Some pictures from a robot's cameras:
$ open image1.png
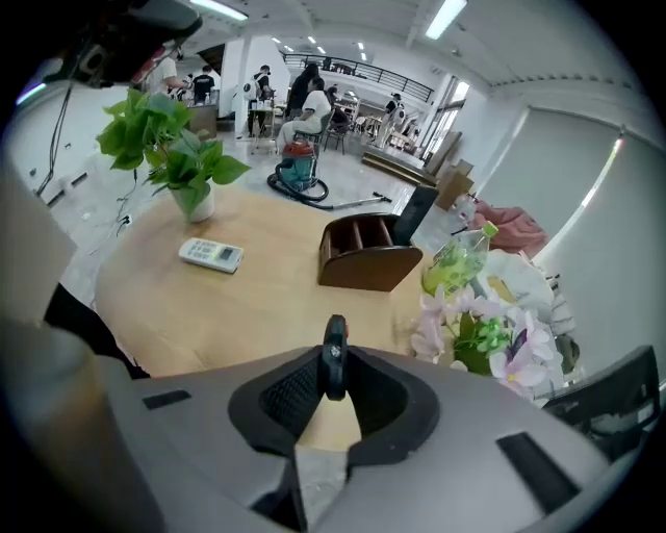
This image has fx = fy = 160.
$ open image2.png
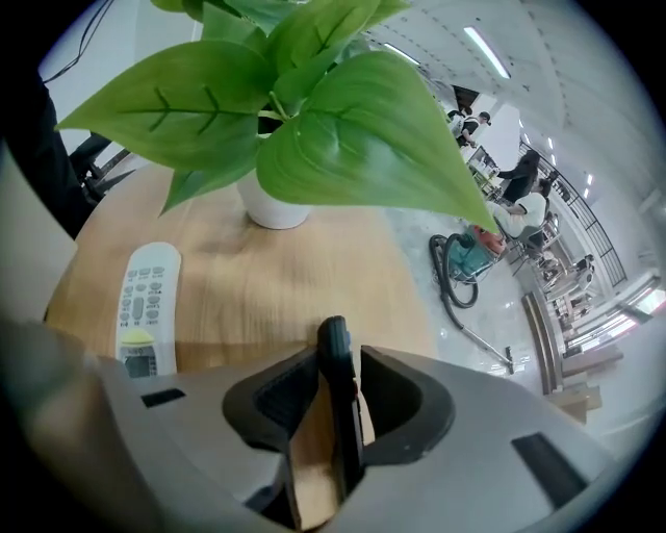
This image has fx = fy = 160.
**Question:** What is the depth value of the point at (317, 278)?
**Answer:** 0.158 m.

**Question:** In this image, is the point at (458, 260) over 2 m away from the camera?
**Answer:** No.

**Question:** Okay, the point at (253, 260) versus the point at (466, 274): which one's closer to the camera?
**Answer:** The point at (253, 260).

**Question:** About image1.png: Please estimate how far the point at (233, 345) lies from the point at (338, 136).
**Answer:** 3.861 m.

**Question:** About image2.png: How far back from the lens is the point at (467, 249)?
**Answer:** 0.865 m.

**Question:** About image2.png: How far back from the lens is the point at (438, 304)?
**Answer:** 0.840 m.

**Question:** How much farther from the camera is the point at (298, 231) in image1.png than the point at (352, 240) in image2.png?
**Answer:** 0.170 m.

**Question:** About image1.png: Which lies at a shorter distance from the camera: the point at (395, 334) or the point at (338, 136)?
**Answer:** The point at (395, 334).

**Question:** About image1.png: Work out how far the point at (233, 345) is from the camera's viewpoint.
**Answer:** 0.191 m.

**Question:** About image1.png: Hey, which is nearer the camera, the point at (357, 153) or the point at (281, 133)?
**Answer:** The point at (281, 133).

